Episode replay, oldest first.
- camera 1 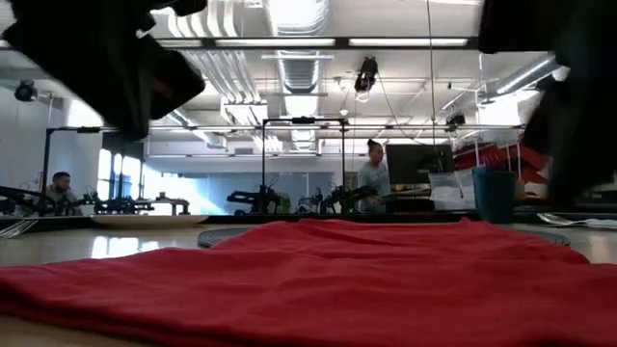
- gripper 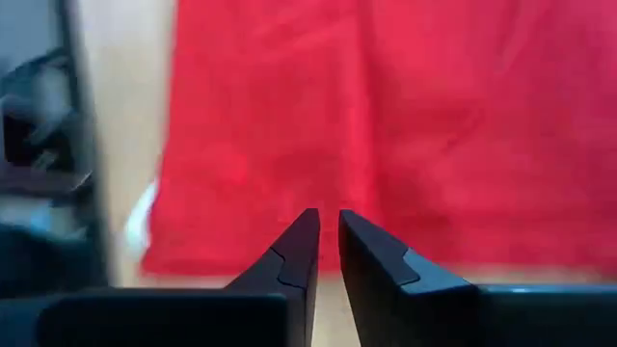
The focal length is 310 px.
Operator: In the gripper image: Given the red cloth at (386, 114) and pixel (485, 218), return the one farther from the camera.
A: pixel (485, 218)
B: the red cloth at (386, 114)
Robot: B
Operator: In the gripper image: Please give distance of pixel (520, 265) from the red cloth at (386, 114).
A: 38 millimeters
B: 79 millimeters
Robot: B
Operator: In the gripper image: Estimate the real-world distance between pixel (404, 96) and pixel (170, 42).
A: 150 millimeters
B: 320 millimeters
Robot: A
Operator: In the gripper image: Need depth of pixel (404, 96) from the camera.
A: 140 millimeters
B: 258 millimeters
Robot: A
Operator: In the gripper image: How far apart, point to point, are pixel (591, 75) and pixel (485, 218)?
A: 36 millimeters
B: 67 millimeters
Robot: B
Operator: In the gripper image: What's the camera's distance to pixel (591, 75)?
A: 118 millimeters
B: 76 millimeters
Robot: A
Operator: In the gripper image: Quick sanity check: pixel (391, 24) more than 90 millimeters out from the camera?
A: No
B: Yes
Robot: B
